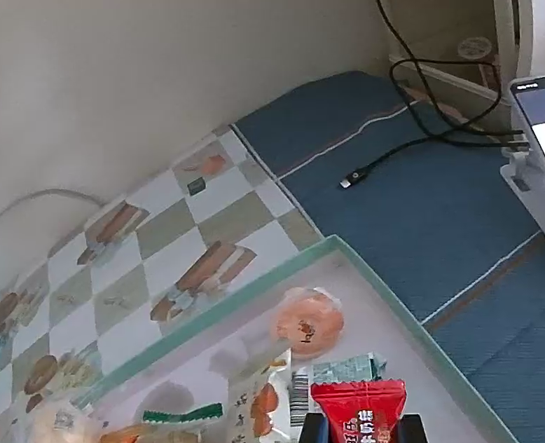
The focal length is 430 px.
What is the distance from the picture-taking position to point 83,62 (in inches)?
17.94

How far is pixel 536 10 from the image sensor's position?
26.3 cm

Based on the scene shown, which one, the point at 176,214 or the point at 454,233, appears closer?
the point at 454,233

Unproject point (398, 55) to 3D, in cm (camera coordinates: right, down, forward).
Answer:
(16.2, -23.9, 55.4)

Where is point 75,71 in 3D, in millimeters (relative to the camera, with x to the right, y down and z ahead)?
(-239, -186, 457)

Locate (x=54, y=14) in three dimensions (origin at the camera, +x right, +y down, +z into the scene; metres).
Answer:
(-0.258, -0.248, 0.411)

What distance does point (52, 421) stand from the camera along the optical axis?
237 millimetres

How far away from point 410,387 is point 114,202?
43.2cm

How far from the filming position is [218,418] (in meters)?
0.240

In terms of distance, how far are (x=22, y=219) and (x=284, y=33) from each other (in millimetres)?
412

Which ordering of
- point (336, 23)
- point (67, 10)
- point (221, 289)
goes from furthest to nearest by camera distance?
point (336, 23)
point (67, 10)
point (221, 289)

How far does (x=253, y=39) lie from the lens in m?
0.524

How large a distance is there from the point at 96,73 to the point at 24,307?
11.40 inches

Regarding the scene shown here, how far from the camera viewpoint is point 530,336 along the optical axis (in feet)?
0.739

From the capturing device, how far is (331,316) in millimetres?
263

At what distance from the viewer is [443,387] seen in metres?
0.222

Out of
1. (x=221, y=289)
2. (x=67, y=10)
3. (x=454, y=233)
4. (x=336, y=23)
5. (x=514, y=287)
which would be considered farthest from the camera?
(x=336, y=23)

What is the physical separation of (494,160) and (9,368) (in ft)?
1.795

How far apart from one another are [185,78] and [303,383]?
418 mm

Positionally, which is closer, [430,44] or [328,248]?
[328,248]

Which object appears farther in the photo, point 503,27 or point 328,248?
point 503,27

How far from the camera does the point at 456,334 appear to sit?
247mm

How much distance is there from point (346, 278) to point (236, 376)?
4.14 inches
